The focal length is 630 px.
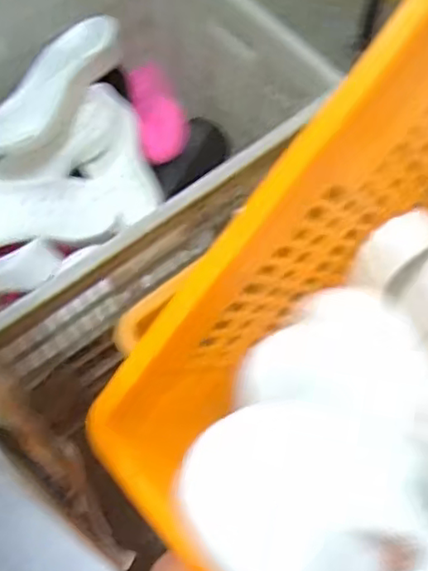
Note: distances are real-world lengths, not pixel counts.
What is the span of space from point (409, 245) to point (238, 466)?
0.367 m

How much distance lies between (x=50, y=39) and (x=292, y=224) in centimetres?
74.3

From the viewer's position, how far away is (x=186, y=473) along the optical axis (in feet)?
1.060

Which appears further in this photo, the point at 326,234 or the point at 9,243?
the point at 9,243

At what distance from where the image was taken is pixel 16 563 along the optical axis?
545 mm

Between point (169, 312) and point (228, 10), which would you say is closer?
point (169, 312)

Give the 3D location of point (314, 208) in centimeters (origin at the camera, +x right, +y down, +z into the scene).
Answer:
(7.8, -5.9, 49.1)

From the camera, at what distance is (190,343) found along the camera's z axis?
19.15 inches

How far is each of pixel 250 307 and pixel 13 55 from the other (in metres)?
0.702

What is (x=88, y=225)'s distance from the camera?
93.3 cm

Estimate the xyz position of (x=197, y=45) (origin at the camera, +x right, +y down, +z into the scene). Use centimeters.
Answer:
(-2.6, -38.6, 103.8)

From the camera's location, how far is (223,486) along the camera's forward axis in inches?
12.77

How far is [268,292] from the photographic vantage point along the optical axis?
1.816ft

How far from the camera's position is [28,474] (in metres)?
0.447

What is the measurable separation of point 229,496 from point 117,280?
49.2 cm

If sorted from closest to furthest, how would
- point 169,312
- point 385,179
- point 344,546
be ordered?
point 344,546, point 169,312, point 385,179

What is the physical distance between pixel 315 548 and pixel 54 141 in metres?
0.818

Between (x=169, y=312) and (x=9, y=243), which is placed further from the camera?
(x=9, y=243)

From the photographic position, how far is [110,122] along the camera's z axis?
39.36 inches

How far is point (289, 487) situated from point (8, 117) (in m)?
0.822

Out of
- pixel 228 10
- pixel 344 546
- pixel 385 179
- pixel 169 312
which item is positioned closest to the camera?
pixel 344 546

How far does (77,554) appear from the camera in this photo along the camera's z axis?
0.532 metres

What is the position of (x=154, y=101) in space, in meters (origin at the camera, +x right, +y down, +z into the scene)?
(-0.098, -0.303, 1.062)
